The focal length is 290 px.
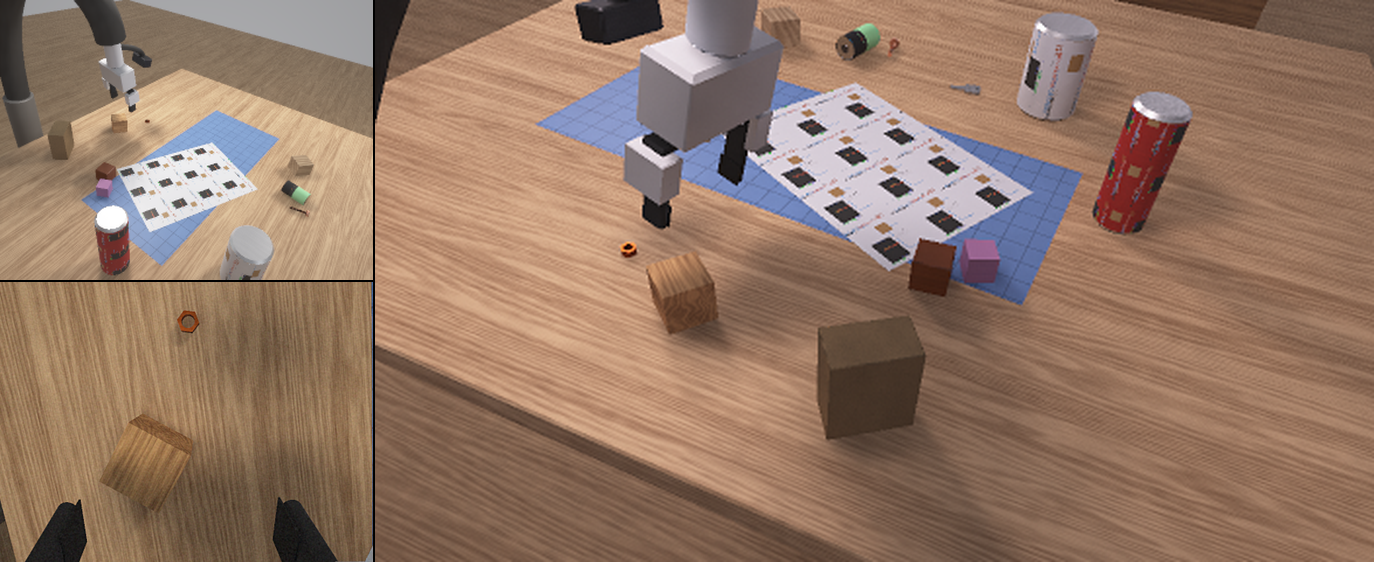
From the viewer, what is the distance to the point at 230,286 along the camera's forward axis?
0.193 m

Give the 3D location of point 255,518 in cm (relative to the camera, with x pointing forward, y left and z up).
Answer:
(21.7, -5.1, -7.1)

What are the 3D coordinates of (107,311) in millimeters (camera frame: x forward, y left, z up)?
(199, 55, 76)

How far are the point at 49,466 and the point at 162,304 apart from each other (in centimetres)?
14.6

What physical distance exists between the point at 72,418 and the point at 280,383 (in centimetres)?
15.1

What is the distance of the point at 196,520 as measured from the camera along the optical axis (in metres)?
0.220

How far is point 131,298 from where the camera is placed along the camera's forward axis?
19.7cm

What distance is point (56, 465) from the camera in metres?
0.219

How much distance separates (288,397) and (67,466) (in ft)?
0.557

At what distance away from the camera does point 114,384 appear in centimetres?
20.7

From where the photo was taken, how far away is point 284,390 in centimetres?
20.1

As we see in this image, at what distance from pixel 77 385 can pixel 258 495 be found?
154 mm

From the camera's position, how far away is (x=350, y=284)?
189mm

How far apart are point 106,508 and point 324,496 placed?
161 mm

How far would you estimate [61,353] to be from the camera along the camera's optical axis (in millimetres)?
206

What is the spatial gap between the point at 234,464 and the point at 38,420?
0.490 ft

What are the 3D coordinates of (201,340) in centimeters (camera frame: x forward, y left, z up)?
(19.9, -1.0, 5.6)

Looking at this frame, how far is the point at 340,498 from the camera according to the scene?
0.211 meters
